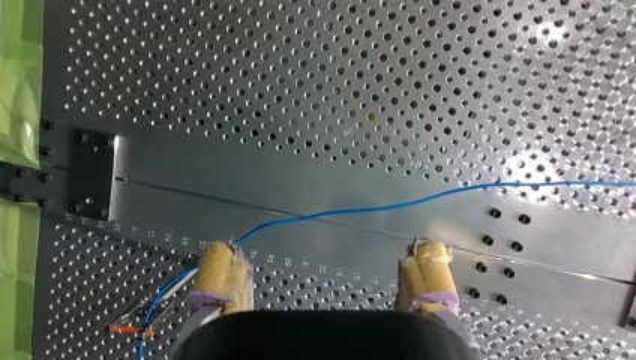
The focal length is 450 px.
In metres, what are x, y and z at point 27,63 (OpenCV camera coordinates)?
(-0.321, -0.141, 0.496)

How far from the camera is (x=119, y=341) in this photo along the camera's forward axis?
54.4 centimetres

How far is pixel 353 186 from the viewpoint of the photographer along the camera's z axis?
487mm

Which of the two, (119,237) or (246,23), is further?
(119,237)

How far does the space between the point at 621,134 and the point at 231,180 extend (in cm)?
40.4

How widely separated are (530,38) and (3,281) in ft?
2.131

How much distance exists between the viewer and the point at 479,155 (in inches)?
18.49

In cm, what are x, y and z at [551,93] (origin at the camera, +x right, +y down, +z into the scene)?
(23.0, -9.8, 45.1)

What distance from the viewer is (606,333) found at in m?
0.487

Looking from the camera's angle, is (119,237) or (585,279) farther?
(119,237)

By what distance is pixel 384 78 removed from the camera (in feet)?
1.520

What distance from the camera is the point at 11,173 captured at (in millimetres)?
521

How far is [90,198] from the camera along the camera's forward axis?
0.513 metres

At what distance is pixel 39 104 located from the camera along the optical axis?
1.649ft

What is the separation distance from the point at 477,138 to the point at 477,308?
0.185 metres

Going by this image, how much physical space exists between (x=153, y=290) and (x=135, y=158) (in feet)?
0.508

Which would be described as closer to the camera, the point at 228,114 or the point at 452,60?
the point at 452,60
